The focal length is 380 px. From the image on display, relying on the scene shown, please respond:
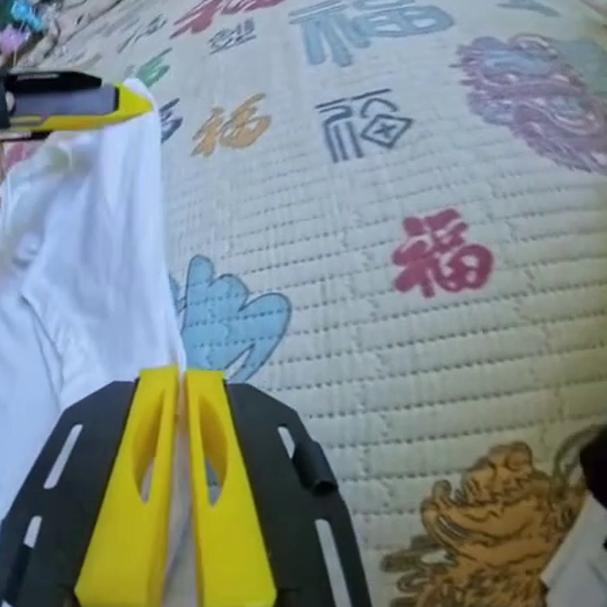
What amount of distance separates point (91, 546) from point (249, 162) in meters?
0.288

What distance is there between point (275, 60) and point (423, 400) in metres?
0.359

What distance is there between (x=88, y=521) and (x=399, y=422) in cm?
14.7

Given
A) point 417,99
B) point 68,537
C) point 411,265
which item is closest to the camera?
point 68,537

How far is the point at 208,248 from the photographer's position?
0.858ft

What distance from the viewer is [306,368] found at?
20.0 centimetres

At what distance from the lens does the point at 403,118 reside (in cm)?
27.1

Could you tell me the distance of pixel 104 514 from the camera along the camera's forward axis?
0.058m

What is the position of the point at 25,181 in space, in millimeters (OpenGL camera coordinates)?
(-399, 208, -463)

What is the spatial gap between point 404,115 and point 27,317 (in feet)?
1.208

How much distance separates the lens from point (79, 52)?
0.796m

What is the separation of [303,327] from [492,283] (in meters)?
0.104

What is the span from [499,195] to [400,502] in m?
0.177

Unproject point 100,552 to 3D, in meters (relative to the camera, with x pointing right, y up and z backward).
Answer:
(-0.034, -0.044, -0.051)

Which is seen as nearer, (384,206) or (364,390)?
(364,390)

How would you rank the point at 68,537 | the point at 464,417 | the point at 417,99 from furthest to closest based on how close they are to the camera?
the point at 417,99
the point at 464,417
the point at 68,537

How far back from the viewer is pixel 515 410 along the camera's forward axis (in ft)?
0.535

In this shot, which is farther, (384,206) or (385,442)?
(384,206)

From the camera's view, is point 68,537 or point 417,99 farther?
point 417,99

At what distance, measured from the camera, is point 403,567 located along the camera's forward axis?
0.464 ft

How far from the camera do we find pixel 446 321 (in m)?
0.192

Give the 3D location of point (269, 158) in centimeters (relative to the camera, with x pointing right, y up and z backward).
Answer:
(-2.1, 11.1, -28.8)

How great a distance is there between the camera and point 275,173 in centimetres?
27.8
